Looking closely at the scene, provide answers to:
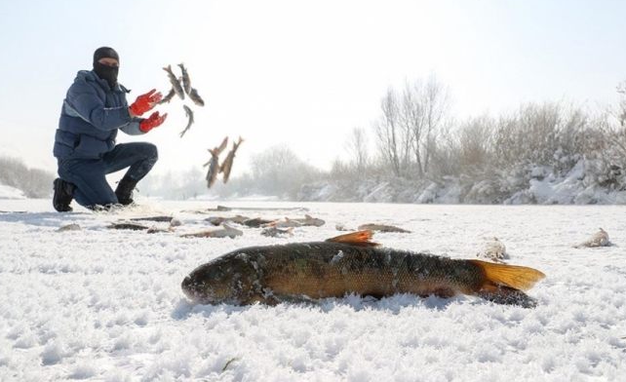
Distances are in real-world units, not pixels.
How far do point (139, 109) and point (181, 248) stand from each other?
271 centimetres

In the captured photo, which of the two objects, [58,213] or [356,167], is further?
[356,167]

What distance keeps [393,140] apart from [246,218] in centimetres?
3334

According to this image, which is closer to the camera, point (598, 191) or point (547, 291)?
point (547, 291)

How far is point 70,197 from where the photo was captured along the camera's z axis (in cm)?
682

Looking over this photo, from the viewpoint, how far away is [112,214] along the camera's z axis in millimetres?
5884

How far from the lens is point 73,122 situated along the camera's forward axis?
603 centimetres

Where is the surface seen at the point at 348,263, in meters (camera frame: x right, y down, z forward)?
(0.15, 0.30, 1.99)

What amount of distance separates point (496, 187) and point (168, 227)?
19.5 meters

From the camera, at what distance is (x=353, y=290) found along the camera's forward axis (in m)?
1.98

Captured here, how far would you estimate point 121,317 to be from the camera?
1.59 metres

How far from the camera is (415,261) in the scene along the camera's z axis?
2070 millimetres

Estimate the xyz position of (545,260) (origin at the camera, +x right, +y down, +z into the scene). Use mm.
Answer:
(1521, 456, 3160)

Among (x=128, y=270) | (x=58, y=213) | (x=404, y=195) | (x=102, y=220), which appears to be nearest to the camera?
(x=128, y=270)

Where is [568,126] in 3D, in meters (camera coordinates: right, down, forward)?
(11.01, -2.79, 20.76)

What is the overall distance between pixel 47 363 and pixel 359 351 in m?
0.80

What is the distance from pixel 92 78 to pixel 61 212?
1.94 m

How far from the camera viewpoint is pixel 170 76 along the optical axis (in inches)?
257

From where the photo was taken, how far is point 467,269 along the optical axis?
2043mm

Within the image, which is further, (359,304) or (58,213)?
(58,213)

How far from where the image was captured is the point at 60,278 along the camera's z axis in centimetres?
222

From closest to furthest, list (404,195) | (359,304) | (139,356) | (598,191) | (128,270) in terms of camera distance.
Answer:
(139,356) < (359,304) < (128,270) < (598,191) < (404,195)

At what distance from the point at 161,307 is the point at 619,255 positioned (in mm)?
3148
